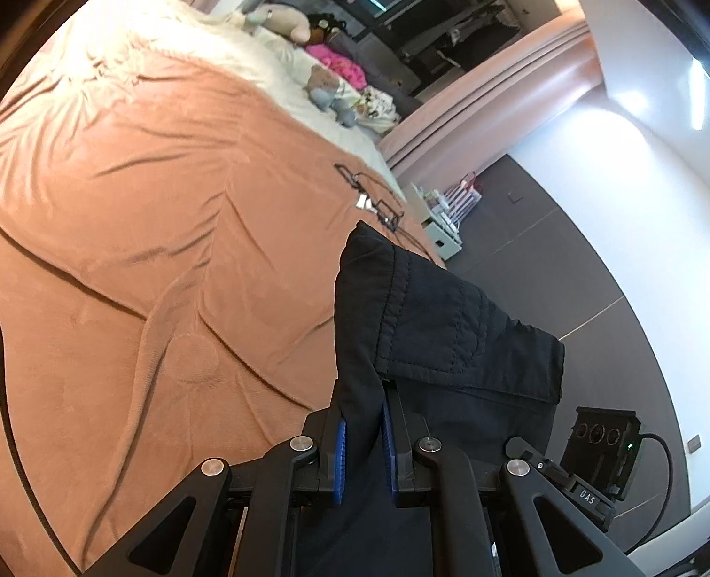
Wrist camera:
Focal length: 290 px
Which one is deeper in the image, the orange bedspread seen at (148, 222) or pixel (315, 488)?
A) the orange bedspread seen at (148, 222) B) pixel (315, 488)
A

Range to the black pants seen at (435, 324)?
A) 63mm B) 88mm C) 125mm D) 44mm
C

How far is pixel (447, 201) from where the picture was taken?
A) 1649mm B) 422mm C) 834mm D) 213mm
A

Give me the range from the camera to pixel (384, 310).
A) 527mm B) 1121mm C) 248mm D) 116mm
D

